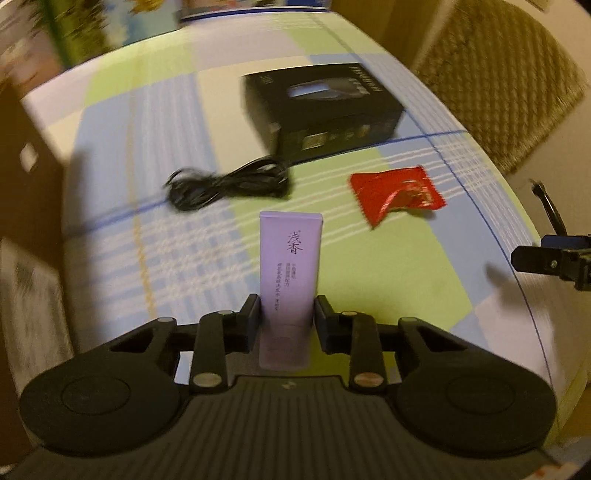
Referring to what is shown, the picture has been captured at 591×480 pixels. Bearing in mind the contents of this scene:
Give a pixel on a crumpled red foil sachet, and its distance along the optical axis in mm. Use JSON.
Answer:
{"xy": [397, 194], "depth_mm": 191}

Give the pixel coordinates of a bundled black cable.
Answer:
(229,184)

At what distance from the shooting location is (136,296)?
0.537 ft

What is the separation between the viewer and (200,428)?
0.043 m

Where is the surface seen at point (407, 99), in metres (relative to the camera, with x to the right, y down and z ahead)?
(0.148, -0.169, 0.293)

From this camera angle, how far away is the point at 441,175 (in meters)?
0.243

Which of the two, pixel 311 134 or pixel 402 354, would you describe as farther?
pixel 311 134

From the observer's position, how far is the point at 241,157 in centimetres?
22.2

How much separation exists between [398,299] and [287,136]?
0.142 m

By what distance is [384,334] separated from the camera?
0.088 metres

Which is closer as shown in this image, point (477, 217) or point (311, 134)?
point (311, 134)

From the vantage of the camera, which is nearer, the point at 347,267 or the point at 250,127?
the point at 347,267

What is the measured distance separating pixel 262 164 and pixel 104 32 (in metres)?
0.366

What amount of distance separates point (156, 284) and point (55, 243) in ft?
0.312

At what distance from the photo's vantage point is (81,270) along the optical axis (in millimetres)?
165

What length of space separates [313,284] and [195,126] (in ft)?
0.618

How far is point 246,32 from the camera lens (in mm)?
329

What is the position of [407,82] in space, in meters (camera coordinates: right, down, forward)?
(0.165, -0.210, 0.314)

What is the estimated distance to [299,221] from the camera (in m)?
0.121
